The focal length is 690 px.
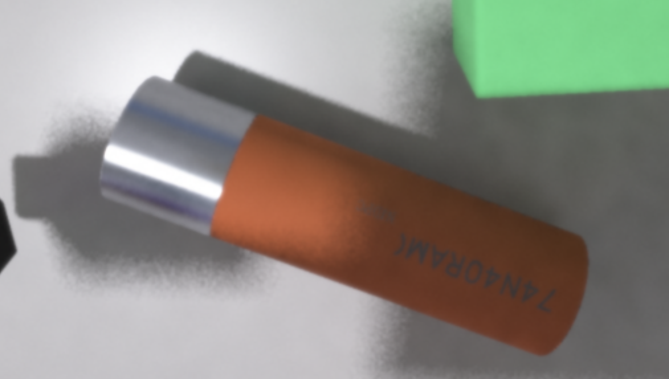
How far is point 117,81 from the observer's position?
10.5 cm

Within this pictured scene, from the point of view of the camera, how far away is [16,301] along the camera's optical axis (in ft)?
0.390

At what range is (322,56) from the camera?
100mm

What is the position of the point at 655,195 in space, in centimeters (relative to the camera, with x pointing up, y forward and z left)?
(-0.1, 10.2, -4.9)

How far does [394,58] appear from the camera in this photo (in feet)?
0.326

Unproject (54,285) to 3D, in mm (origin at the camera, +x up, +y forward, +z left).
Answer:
(-15, 117, 45)

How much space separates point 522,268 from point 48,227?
7.4cm

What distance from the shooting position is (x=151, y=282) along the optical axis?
115 mm

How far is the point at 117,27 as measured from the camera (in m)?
0.102

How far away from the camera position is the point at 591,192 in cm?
10.3

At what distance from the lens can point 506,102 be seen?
0.100 meters
